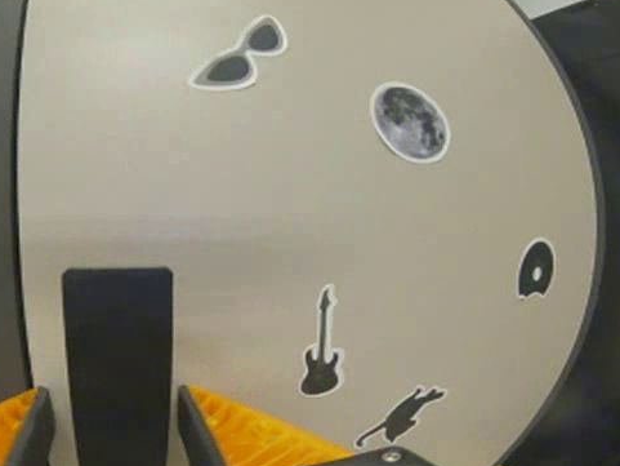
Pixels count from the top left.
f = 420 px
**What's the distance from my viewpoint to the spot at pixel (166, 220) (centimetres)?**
The depth of the spot at pixel (166, 220) is 13.1 cm.

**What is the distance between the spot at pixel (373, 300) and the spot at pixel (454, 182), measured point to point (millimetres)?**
The direct distance between the spot at pixel (373, 300) and the spot at pixel (454, 182) works out to 101 mm.

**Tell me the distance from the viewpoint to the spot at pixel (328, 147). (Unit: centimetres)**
The spot at pixel (328, 147) has a depth from the camera of 18.7 cm.

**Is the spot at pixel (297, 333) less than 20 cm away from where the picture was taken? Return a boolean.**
true

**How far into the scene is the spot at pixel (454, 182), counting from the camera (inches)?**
From the viewpoint of this photo, the spot at pixel (454, 182) is 8.8 in away.

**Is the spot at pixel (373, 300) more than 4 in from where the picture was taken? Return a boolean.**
true

